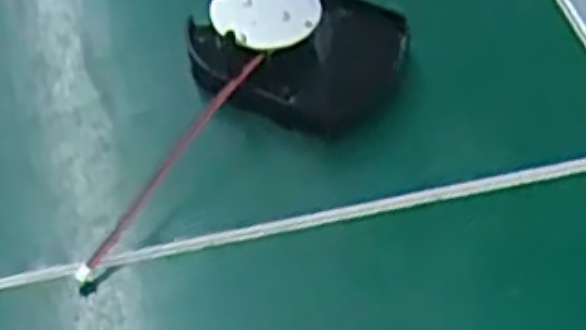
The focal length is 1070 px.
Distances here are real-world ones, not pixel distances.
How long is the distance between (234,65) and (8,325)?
113 millimetres

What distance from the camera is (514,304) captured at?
32.6 centimetres

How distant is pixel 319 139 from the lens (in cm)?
36.4

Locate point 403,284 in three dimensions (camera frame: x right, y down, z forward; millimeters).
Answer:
(33, 36, 327)

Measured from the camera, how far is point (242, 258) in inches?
13.11

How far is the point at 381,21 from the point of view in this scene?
380mm

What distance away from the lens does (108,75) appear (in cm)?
37.6

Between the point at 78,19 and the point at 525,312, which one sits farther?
the point at 78,19

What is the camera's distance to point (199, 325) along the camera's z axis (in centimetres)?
31.8

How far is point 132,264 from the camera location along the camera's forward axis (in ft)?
1.092

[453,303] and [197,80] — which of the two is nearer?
[453,303]

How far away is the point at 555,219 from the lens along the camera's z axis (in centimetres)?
34.8

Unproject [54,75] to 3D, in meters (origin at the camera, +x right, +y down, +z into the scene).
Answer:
(-0.085, -0.032, 0.377)

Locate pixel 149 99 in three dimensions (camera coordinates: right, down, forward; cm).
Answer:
(-5.0, -2.3, 37.0)

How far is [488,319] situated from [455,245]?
2.8 centimetres

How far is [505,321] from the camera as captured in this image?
1.056ft

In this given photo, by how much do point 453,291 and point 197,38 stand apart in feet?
0.422

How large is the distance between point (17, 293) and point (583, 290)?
171 millimetres

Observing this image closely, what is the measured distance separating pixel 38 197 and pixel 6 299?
0.036 meters

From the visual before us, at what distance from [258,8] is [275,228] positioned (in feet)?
0.269

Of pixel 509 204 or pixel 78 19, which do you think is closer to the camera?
pixel 509 204
